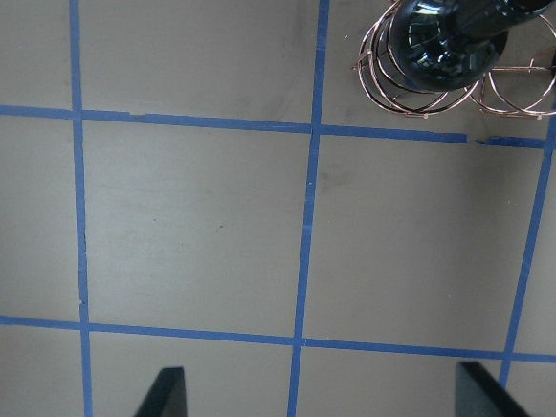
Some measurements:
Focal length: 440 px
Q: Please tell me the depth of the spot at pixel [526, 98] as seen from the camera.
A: ~427 mm
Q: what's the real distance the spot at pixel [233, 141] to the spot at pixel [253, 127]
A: ~25 mm
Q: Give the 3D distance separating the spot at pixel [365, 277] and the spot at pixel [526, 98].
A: ~243 mm
